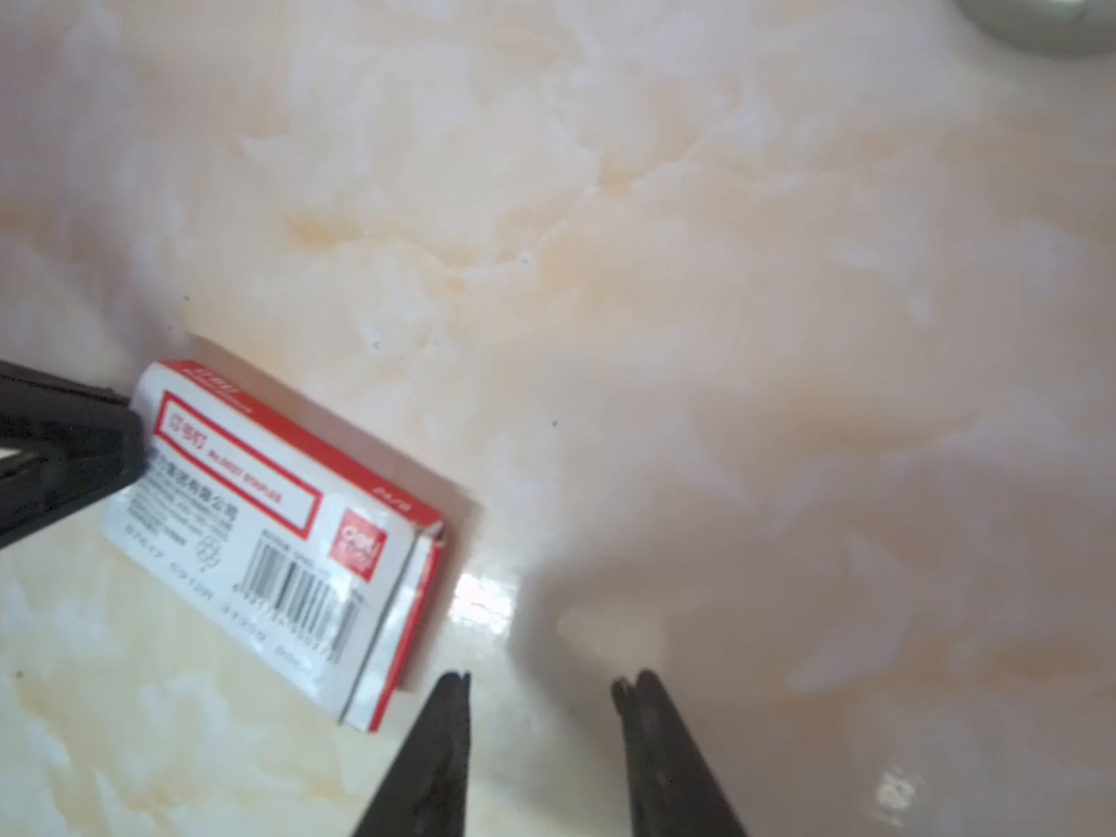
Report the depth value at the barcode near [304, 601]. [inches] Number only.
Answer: 4.3
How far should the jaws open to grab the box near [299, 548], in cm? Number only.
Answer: 4.1
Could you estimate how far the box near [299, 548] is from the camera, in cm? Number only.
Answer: 11.0
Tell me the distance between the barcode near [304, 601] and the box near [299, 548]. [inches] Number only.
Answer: 0.4
